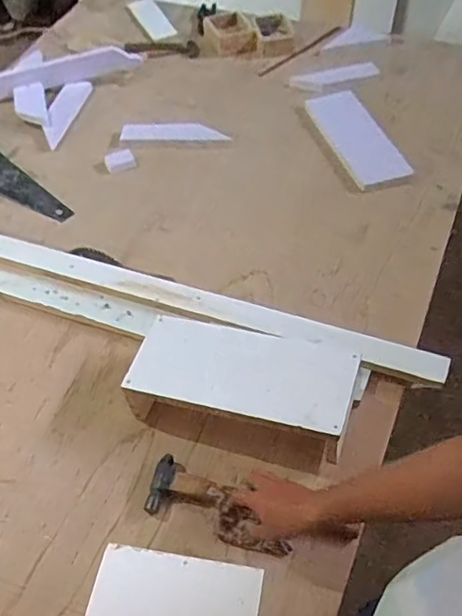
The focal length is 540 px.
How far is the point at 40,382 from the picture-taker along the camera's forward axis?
90.6 centimetres

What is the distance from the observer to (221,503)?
28.51 inches

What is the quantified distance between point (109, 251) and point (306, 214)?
39.5 centimetres

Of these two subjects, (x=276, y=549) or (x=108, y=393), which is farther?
(x=108, y=393)

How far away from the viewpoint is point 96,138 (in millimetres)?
1393

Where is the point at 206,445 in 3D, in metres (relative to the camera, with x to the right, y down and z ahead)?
(-0.040, 0.219, 0.821)

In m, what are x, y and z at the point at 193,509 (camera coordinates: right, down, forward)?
(-0.055, 0.294, 0.741)

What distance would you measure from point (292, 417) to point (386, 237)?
0.509 metres

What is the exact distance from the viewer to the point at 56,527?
0.735 metres

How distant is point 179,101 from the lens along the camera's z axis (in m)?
1.499

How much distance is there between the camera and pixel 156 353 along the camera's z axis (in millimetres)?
824

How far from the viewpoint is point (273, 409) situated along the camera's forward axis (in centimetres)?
74.3

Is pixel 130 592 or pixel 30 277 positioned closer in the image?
pixel 130 592

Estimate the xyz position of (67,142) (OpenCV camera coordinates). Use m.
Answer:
(-0.383, -0.365, 1.393)

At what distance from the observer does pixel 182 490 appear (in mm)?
748

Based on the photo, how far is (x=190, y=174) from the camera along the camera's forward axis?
3.979ft

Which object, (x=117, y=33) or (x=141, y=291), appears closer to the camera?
(x=141, y=291)

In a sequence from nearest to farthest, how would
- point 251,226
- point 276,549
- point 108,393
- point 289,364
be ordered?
point 276,549 → point 289,364 → point 108,393 → point 251,226

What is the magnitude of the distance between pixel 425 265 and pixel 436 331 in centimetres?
13.1

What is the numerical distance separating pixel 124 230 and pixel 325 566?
0.758 metres

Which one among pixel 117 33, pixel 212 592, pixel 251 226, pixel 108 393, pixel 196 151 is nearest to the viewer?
pixel 212 592

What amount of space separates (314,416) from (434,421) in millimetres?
231

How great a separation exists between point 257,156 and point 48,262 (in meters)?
0.500
